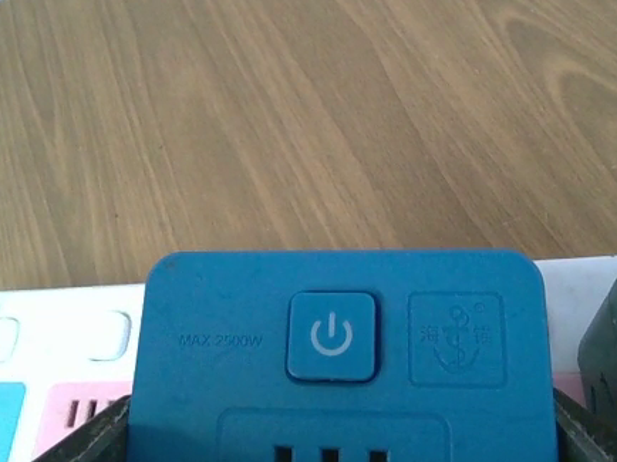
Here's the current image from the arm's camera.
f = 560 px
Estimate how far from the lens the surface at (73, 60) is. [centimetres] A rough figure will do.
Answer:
The camera is 29cm from the surface at (73, 60).
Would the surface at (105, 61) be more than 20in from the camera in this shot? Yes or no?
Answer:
No.
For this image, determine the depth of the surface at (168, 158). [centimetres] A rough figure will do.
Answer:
Roughly 25cm.
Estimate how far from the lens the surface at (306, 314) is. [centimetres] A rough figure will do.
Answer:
The depth is 8cm.
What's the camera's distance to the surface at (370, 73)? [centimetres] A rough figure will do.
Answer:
24cm, roughly.
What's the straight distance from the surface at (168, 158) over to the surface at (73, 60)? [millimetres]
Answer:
roughly 96mm
